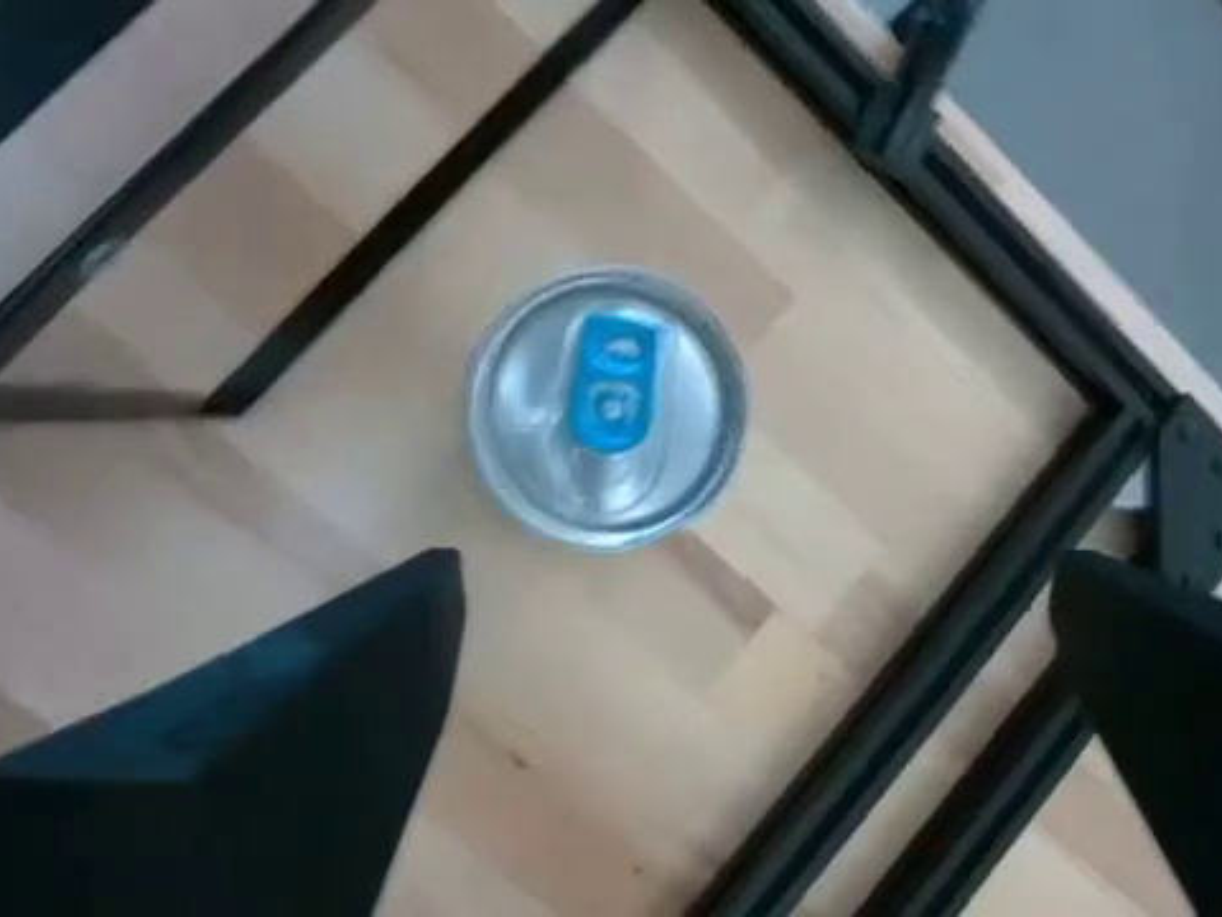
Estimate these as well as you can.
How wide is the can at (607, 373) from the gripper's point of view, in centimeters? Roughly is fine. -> 5 cm
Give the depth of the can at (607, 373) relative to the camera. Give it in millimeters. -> 152 mm
